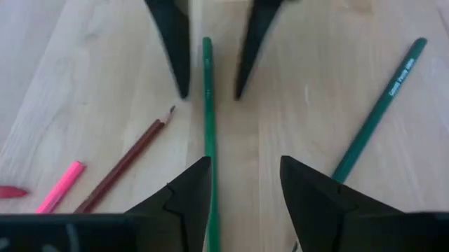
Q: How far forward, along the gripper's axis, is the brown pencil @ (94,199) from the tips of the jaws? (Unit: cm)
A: ~2.1 cm
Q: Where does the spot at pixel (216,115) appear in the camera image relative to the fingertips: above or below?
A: above
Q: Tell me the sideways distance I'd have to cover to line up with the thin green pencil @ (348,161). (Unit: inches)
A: 2.5 in to the right
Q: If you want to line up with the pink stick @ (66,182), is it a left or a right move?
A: left
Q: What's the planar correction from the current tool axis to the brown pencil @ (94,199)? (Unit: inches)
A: 3.7 in to the left and 1.4 in down
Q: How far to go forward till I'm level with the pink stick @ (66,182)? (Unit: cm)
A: ~2.8 cm
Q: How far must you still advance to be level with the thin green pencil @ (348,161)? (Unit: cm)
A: ~2.6 cm
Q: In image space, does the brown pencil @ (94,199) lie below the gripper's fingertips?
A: yes
